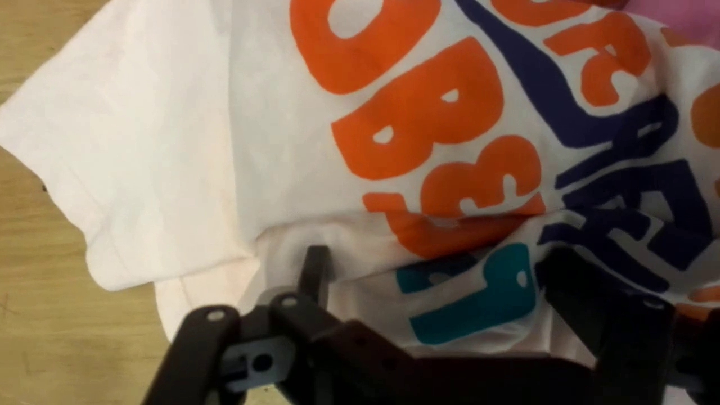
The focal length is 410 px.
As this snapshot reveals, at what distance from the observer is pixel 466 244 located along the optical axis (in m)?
0.16

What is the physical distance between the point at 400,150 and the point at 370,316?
0.212 ft

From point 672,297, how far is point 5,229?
0.33 metres

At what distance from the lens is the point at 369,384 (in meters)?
0.08

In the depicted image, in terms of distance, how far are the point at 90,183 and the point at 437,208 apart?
19.3 cm

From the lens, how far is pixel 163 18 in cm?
20.2

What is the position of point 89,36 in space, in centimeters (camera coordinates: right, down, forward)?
(-13.8, -8.5, 20.9)

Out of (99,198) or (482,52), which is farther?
(99,198)

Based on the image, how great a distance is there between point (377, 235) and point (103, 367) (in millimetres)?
209

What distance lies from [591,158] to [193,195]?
187 mm

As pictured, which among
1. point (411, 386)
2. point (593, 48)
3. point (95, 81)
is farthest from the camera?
point (95, 81)

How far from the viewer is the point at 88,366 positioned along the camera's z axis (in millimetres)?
256

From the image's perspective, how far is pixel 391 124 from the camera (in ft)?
0.51

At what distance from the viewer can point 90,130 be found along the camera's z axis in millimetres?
223

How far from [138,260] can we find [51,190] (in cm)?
6.4

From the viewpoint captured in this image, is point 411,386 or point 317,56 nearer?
point 411,386

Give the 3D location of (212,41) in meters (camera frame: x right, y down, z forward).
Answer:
(-0.073, -0.079, 0.200)

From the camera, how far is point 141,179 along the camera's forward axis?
22.3 cm

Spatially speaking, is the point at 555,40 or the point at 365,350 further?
the point at 555,40

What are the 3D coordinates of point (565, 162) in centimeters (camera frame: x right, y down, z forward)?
(7.4, -1.5, 15.1)

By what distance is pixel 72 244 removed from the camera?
0.796 ft

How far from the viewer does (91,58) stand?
0.21 meters

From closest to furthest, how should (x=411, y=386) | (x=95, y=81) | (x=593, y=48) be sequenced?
(x=411, y=386)
(x=593, y=48)
(x=95, y=81)
